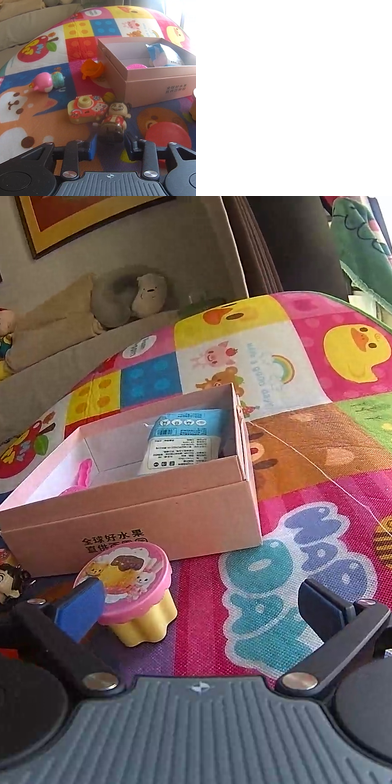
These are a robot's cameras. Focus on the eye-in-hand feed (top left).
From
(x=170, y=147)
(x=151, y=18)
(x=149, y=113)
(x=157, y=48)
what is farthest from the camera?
(x=151, y=18)

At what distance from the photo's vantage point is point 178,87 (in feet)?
0.687

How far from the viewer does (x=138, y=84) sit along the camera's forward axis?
188 mm

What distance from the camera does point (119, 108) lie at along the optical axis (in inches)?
7.07

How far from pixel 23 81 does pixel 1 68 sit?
13.8cm

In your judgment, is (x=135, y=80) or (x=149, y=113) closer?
(x=135, y=80)

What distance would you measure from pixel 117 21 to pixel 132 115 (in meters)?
0.421

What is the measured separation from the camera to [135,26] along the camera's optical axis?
476 mm

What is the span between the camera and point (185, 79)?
201mm

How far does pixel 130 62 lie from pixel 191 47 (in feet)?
1.305

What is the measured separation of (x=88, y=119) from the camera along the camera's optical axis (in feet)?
0.636

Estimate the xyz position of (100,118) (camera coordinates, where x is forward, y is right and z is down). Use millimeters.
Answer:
(191, 4, 28)

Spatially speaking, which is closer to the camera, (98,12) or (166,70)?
(166,70)

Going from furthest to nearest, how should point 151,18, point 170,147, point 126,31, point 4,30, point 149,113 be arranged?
point 4,30
point 151,18
point 126,31
point 149,113
point 170,147

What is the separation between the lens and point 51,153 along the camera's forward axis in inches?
3.29

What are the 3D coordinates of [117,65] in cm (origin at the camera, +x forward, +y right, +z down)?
(20.6, 3.0, -5.0)

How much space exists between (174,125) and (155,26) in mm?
501

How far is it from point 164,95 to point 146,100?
35 millimetres

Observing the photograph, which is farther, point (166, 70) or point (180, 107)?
point (180, 107)

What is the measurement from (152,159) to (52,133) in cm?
15.2

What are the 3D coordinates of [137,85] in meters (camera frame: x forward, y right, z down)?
(0.188, 0.056, -0.018)

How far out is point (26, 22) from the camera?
36.07 inches

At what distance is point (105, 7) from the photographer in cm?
53.8
